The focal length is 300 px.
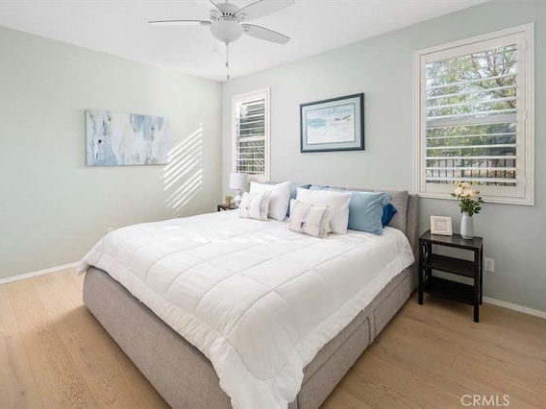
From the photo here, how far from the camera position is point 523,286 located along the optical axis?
251 centimetres

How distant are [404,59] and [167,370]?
3317 mm

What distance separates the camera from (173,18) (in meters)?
2.81

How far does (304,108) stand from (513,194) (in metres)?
2.40

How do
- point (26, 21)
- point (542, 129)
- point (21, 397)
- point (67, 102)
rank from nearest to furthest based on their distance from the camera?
1. point (21, 397)
2. point (542, 129)
3. point (26, 21)
4. point (67, 102)

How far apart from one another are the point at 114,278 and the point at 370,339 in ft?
6.14

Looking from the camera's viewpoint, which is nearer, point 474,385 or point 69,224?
point 474,385

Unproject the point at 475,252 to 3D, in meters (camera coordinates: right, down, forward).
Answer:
(1.60, 0.38, 2.36)

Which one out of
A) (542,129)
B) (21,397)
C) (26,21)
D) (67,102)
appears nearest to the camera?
(21,397)

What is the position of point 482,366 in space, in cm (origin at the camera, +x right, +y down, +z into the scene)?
(132, 102, 187)

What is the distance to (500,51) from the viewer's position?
98.3 inches

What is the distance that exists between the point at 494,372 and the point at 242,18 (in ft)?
9.36

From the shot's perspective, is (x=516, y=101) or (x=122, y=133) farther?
(x=122, y=133)

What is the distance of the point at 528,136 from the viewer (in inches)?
94.1

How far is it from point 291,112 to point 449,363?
10.6 feet

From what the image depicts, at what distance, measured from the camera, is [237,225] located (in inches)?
115

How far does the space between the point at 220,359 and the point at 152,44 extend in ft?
11.5

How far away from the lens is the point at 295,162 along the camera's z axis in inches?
159

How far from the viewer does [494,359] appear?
6.33 feet

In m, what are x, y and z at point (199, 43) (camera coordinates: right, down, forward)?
(-0.84, -1.84, 3.39)

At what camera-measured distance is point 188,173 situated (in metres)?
4.69

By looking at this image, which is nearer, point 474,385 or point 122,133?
point 474,385

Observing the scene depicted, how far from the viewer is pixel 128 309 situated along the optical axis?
1937 millimetres
